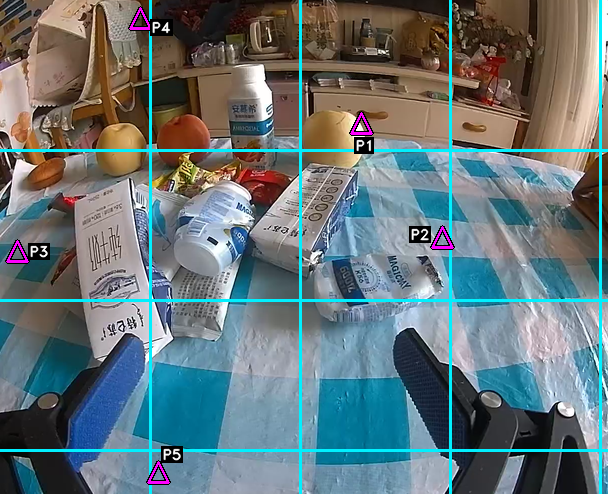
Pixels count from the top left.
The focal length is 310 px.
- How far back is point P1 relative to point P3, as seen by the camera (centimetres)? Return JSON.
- {"answer_cm": 110.7}
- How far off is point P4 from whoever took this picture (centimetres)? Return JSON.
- {"answer_cm": 112.8}
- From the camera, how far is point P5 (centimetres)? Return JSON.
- {"answer_cm": 12.9}
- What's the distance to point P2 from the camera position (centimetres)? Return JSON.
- {"answer_cm": 28.9}
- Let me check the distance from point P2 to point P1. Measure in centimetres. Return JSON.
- {"answer_cm": 123.8}
